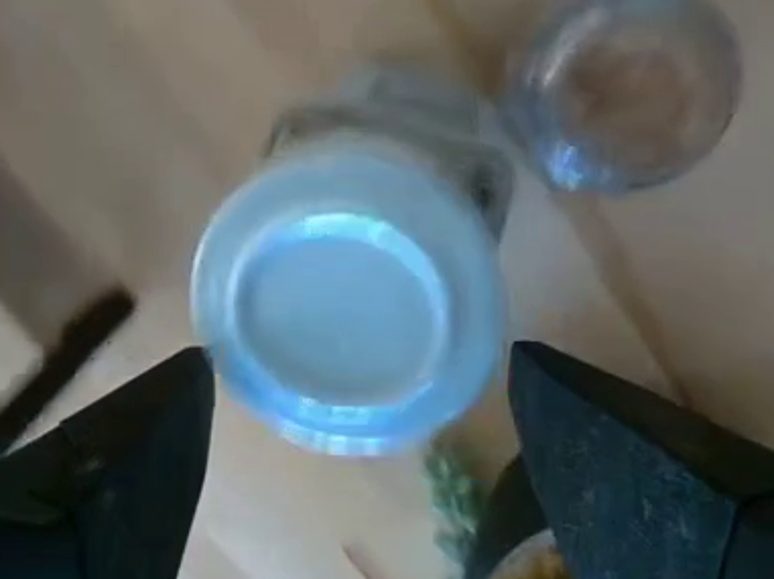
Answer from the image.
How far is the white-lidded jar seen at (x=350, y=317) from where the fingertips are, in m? 0.017
